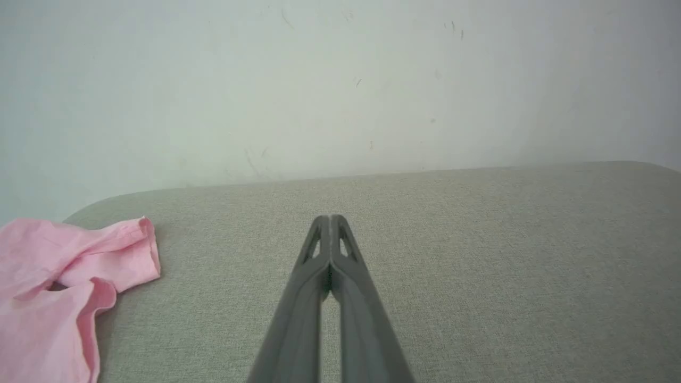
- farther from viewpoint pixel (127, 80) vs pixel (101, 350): pixel (127, 80)
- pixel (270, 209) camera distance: 14.2 in
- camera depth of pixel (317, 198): 15.0 in
